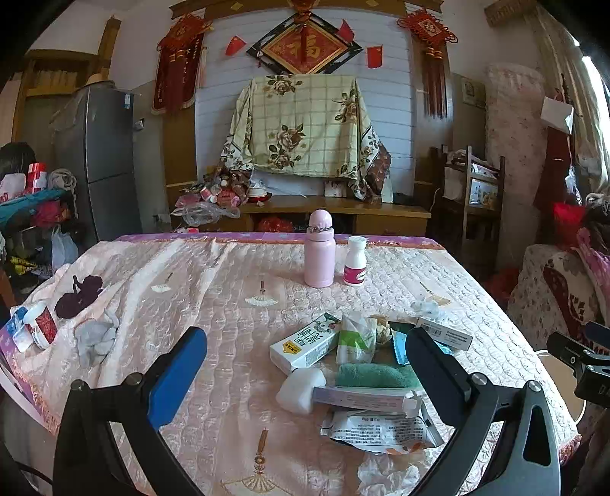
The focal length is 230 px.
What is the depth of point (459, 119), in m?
1.359
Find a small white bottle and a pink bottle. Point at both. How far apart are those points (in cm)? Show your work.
Small white bottle: pixel (355, 261), depth ≈ 50.3 cm
Pink bottle: pixel (319, 250), depth ≈ 48.4 cm
Offset across the image ≈ 8.4 cm
Depth offset = 50.3 − 48.4 = 1.9 cm
Straight-line distance = √(offset across the image² + depth offset²) = √(8.4² + 1.9²) = 8.6 cm
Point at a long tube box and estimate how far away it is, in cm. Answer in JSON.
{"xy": [358, 397], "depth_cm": 21.4}
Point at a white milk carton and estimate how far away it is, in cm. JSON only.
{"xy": [305, 342], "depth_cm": 31.8}
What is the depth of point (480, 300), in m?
0.443
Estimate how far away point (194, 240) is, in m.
0.800
